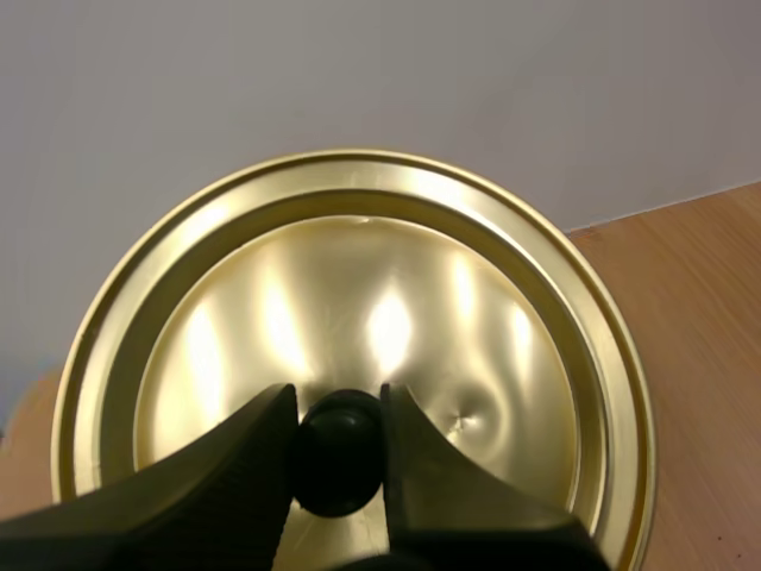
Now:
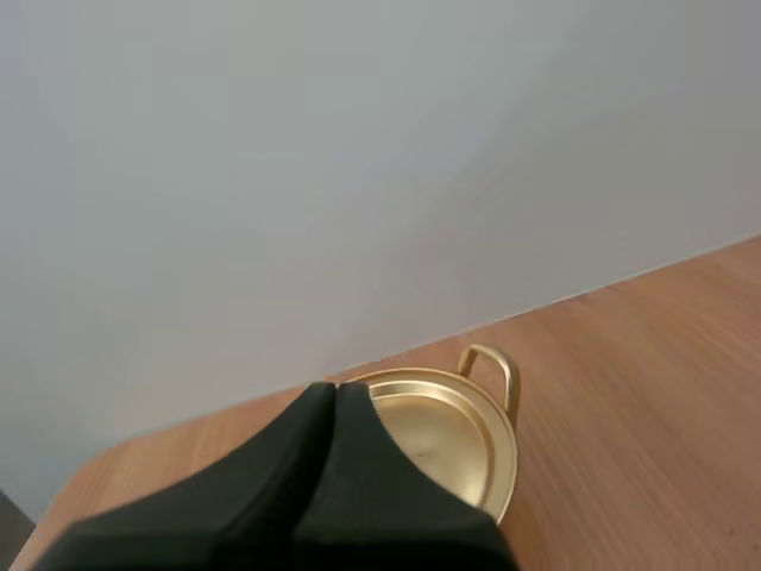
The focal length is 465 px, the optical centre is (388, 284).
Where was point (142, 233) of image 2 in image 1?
[56, 146]
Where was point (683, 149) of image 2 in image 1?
out of view
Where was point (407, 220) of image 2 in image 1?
[418, 141]
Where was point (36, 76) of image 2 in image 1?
out of view
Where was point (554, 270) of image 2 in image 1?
[572, 200]
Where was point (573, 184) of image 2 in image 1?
[625, 109]
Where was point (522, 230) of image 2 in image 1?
[551, 157]
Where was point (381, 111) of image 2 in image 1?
out of view
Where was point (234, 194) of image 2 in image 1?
[188, 100]
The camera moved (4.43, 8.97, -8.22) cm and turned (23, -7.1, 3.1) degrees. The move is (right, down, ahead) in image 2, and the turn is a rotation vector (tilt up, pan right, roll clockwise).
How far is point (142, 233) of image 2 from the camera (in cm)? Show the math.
Same point in image 1: (56, 146)
Lens distortion: small
With the camera's turn undone = (56, 146) rotated by (-23, 7.1, -3.1) degrees = (142, 355)
Parallax in y = 355 - 233 = 122 px
Pixels from centre = 355 - 284 = 71 px
Depth = (focal length × move down - pixels from centre × move ahead) / parallax = (465 × 8.97 - 71 × (-8.22)) / 122 = (4171.05 - (-583.62)) / 122 = 4754.67 / 122 = 39.0 cm
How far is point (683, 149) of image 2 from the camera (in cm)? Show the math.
Same point in image 1: out of view, so can't triangulate
Depth by eye ≈ 42.0 cm
